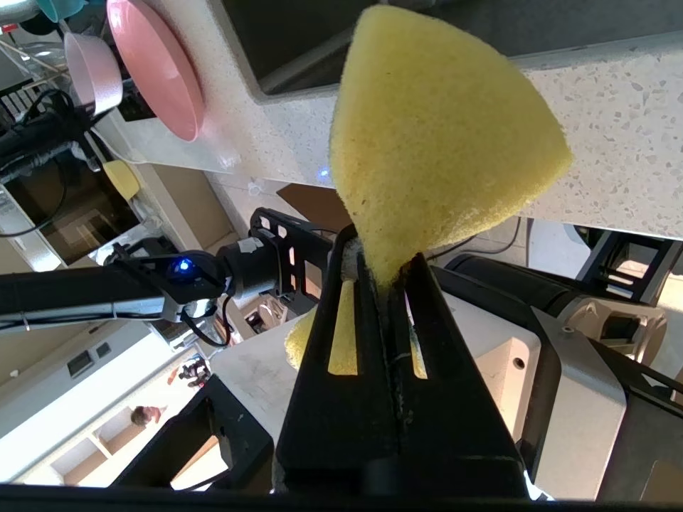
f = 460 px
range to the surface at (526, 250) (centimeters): 119.6
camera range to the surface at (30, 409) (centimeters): 296.1
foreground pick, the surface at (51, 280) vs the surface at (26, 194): surface at (51, 280)
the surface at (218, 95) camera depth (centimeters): 57.1
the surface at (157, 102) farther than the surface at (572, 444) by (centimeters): 28.9
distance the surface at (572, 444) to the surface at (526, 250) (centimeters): 86.5
